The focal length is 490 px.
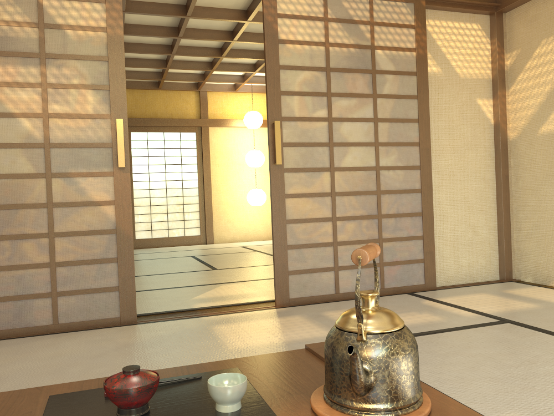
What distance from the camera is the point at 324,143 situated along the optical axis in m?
3.54

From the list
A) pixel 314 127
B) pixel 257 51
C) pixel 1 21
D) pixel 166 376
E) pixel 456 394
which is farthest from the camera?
pixel 257 51

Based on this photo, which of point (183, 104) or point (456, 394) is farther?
point (183, 104)

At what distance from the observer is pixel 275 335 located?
2.67 meters

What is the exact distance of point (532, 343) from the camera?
7.70 feet

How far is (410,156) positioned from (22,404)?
3.29 meters

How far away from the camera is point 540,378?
74.9 inches

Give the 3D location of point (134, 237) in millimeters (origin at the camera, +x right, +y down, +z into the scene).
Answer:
(-2587, 538, 8897)

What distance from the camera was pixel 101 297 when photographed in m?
3.06

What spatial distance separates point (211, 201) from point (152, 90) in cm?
231

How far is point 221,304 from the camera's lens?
11.8 ft

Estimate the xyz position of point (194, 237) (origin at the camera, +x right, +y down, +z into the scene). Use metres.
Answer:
(-1.55, 0.55, 9.25)

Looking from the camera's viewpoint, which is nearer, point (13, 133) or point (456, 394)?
point (456, 394)

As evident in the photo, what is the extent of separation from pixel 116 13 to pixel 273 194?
1.54 meters

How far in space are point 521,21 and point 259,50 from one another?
419 cm

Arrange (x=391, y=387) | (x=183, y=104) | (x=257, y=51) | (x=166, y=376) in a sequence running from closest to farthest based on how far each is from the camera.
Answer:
(x=391, y=387) → (x=166, y=376) → (x=257, y=51) → (x=183, y=104)

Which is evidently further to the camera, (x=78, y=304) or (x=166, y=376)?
(x=78, y=304)

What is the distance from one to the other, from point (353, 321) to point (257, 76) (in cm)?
844

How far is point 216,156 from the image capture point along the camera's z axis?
939 centimetres

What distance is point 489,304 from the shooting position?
3.20m

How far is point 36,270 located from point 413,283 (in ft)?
8.64

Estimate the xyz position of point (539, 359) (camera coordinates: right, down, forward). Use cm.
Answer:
(113, 65, 212)

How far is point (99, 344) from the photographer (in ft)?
8.71
